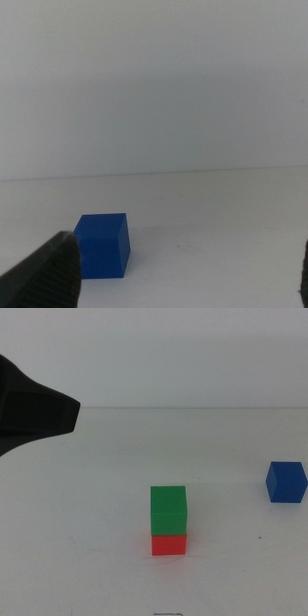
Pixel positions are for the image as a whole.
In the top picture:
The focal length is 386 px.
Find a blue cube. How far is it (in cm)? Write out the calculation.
Position in the image: (104, 244)
Opposite edges: (100, 213), (104, 278)
Size in the image = √((104 - 100)² + (278 - 213)²) = 65 px
True size ≈ 7.0 cm
Depth = focal length × true size / size in the image = 386 × 7.0 / 65 = 41.6 cm
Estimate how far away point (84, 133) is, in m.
0.660
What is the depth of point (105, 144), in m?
0.665
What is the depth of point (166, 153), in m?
0.666
